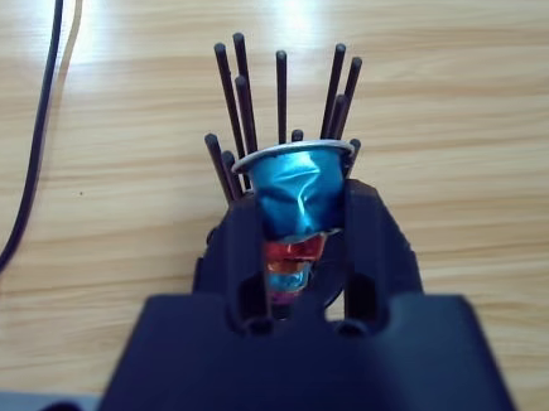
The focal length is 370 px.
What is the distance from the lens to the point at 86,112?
34.5 cm

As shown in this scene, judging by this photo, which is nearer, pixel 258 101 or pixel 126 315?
pixel 126 315

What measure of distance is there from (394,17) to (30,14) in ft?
1.192

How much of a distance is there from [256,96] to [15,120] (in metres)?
0.209

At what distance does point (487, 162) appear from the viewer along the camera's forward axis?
331 millimetres

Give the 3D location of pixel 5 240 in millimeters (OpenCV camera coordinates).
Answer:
(-208, 27, 306)

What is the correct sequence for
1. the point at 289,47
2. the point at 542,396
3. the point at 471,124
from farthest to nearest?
the point at 289,47
the point at 471,124
the point at 542,396

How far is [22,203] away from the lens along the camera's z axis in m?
0.310

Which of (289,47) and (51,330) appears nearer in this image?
(51,330)

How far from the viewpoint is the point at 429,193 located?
1.049 ft

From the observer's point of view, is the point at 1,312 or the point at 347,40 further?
the point at 347,40

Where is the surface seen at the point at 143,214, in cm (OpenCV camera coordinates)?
(-10.6, 0.8, 31.3)

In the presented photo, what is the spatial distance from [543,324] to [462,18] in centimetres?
31.7

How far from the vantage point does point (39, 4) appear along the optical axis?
386 mm

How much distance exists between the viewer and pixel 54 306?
289 mm

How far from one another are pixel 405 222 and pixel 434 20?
0.763 feet

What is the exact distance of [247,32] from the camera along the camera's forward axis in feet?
1.239

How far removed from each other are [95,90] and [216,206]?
15.9 cm

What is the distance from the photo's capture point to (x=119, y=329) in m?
0.283

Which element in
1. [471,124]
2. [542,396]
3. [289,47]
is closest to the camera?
[542,396]

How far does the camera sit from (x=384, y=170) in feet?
1.073

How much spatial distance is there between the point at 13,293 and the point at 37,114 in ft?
0.491

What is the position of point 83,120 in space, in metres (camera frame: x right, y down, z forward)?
(-0.166, -0.075, 0.342)
